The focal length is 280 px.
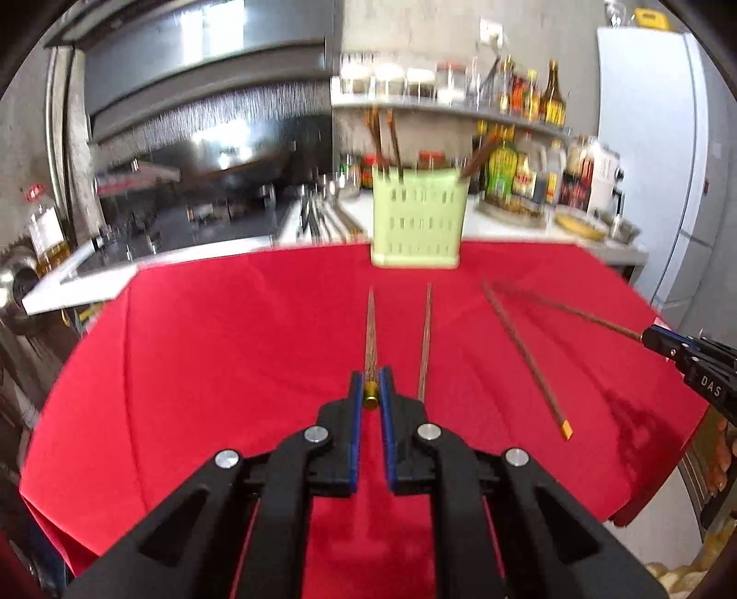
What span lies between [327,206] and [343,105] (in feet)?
0.960

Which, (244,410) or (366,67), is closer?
(244,410)

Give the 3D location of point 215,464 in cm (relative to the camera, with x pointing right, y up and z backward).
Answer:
(-4.1, -4.2, -6.1)

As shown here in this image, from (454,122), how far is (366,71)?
34.1 cm

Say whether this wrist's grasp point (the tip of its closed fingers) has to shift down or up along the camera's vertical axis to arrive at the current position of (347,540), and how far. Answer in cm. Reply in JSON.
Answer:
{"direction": "down", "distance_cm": 11.6}

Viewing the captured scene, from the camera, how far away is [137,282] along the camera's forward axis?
0.400m

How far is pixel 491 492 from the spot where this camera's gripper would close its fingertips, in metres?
0.078

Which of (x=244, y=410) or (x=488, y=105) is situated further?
(x=488, y=105)

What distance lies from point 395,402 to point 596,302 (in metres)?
0.448

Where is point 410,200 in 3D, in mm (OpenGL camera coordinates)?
(59, 154, -373)

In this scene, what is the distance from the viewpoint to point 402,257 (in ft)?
1.411

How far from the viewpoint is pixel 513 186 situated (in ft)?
2.747

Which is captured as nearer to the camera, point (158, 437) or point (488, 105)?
point (158, 437)

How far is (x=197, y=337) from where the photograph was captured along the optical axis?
0.295 metres

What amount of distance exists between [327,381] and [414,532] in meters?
0.153

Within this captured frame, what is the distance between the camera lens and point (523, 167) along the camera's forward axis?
2.529 feet

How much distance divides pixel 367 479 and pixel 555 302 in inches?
13.82

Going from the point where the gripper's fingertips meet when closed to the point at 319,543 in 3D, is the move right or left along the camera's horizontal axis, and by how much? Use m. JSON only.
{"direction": "left", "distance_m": 0.031}

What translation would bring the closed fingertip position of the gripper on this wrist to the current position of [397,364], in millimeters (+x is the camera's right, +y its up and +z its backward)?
(29, -17, -139)

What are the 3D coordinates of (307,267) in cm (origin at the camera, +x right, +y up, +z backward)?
(-9.1, 6.6, -42.1)

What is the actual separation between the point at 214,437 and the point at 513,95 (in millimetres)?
1072

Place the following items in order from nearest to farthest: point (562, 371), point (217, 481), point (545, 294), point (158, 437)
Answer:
1. point (217, 481)
2. point (158, 437)
3. point (562, 371)
4. point (545, 294)

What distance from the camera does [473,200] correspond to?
790 millimetres

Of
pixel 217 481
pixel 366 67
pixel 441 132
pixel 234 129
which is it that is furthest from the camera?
pixel 441 132

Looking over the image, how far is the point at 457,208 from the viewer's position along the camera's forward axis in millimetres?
379

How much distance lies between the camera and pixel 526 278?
0.404 metres

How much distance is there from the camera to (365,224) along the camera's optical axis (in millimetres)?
579
